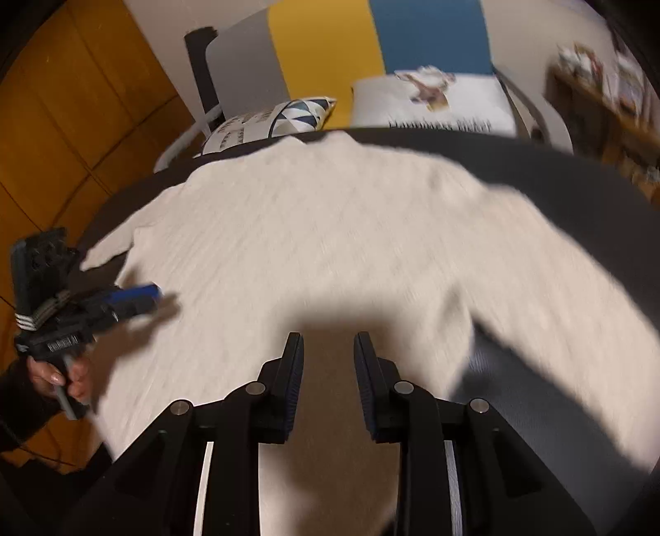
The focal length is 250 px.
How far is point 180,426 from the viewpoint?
0.177 feet

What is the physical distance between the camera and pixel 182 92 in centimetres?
107.6

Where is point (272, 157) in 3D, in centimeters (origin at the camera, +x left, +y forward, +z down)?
(7.6, 32.8, -16.7)

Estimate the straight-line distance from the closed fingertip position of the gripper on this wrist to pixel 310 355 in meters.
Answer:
0.042

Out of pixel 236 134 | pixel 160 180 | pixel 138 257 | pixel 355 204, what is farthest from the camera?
pixel 236 134

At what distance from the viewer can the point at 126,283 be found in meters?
0.282

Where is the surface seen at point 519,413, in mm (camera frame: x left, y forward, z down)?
(-120, 104, 86)

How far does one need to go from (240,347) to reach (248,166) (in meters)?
0.269

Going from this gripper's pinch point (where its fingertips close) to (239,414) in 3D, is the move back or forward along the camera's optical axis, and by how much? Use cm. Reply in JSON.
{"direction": "back", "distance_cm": 6.8}

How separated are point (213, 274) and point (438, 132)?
34.6 centimetres

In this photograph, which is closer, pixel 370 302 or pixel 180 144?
pixel 370 302

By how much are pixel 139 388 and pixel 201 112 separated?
1.636 meters

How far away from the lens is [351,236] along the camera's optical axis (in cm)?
21.3

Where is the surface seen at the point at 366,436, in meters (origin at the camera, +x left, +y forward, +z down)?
(-0.024, 0.125, 0.095)

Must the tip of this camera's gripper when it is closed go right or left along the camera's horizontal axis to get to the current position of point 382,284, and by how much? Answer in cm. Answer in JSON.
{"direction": "right", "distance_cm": 4.0}

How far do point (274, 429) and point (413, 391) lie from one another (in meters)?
0.046

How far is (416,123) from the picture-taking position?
0.529 meters

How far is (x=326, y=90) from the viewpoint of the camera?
74.0 cm

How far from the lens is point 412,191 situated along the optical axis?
0.722ft

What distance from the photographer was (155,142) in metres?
1.051

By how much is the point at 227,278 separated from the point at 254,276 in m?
0.031

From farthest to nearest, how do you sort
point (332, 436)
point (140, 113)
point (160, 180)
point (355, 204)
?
point (140, 113) → point (160, 180) → point (355, 204) → point (332, 436)

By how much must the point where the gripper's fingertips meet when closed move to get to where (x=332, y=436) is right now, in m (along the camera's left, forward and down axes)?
(-0.003, 0.002, 0.061)

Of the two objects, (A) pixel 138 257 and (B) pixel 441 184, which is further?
(A) pixel 138 257

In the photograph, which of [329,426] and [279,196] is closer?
[329,426]

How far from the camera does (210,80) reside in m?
0.824

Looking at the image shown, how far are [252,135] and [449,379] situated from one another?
0.809m
